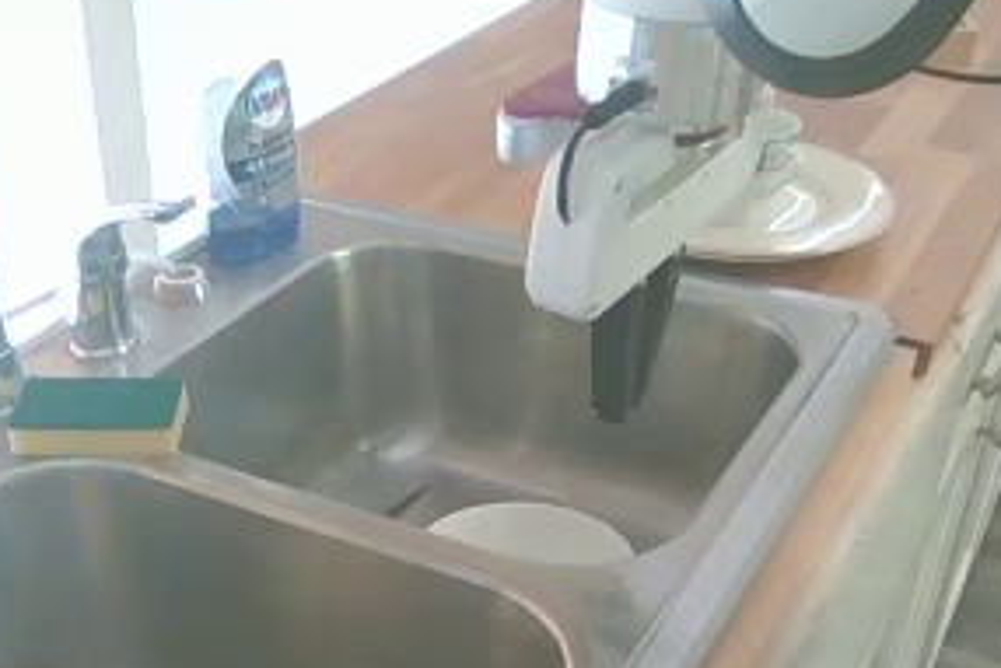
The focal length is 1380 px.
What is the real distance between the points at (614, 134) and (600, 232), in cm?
4.8
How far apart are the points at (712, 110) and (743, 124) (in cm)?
10.7
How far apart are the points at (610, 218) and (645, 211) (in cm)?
4.1
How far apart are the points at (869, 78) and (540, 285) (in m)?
0.17
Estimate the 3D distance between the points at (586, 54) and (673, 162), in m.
0.07
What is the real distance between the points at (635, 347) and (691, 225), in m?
0.07
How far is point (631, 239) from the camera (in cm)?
63.9
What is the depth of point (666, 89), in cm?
61.5
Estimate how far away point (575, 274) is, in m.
0.62
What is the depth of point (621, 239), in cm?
62.8
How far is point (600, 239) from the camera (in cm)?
60.9
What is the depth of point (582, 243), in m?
0.61
